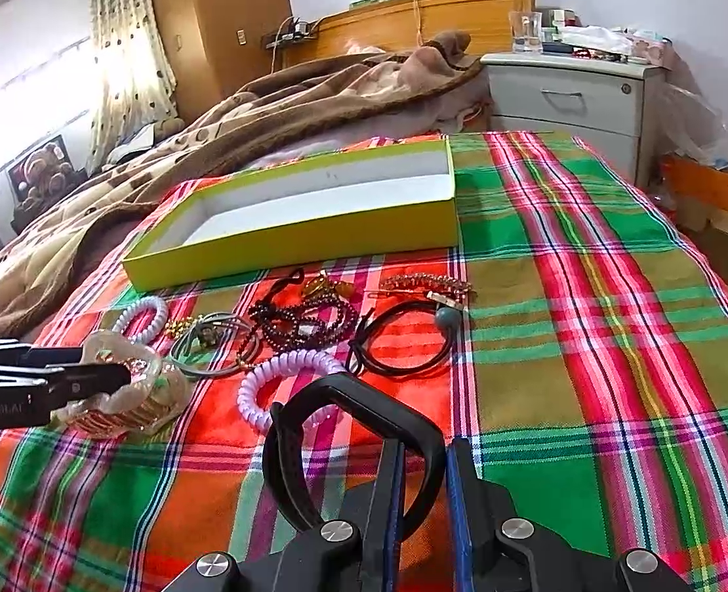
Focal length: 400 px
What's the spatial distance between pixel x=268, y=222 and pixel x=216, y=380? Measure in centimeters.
19.3 cm.
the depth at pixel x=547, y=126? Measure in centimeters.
84.6 cm.
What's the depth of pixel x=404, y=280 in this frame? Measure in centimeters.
23.4 cm.
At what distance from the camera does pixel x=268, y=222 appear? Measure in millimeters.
363 mm.
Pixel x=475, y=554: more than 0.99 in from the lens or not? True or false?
True.
